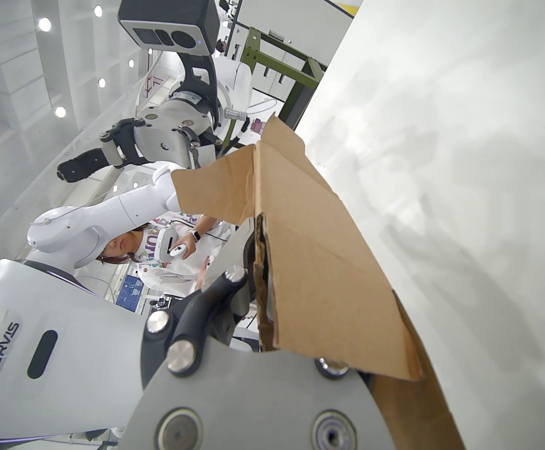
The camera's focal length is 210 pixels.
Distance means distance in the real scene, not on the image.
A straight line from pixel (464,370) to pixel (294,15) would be 162.2 cm long.
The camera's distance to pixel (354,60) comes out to 34.2 cm.
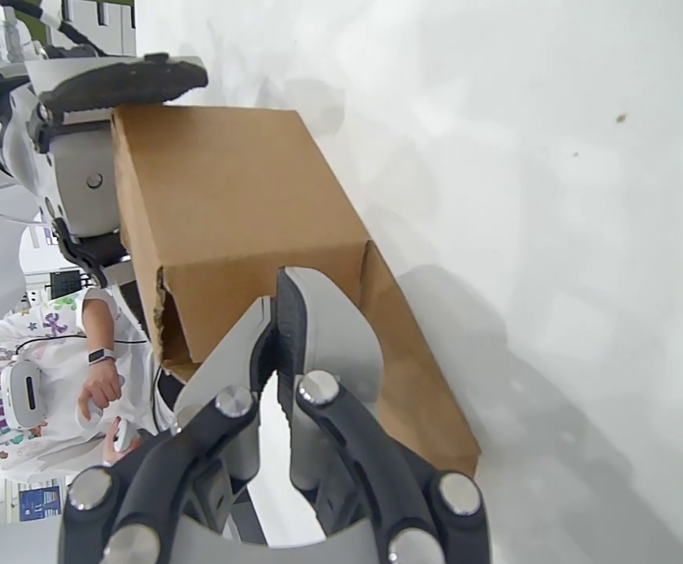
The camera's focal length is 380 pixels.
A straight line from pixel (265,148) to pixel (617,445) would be 15.1 cm long.
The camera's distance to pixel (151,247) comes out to 11.7 cm.
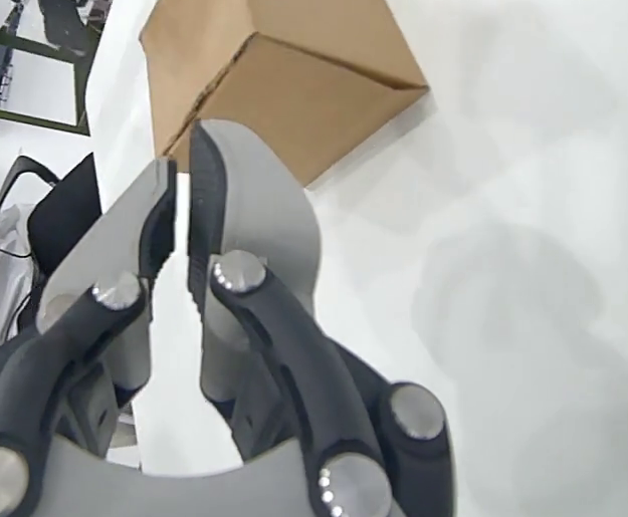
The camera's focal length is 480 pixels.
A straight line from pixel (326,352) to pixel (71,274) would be 4.9 cm long.
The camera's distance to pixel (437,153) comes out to 18.7 cm.
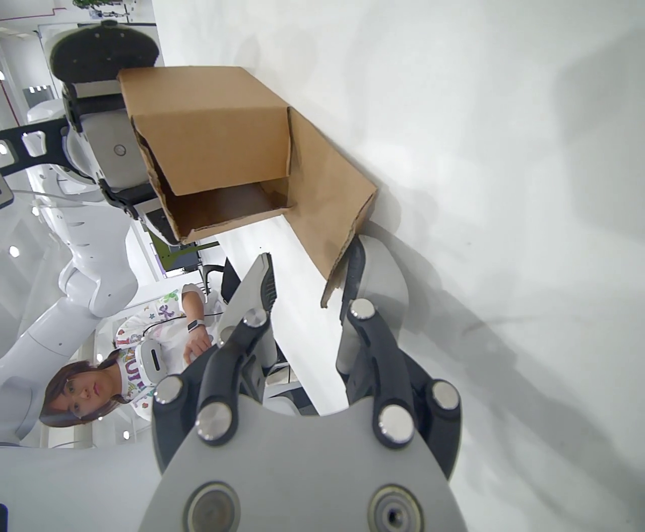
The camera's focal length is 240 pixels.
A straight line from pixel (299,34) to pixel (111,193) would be 17.2 cm long.
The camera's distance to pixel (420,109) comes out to 7.3 cm.
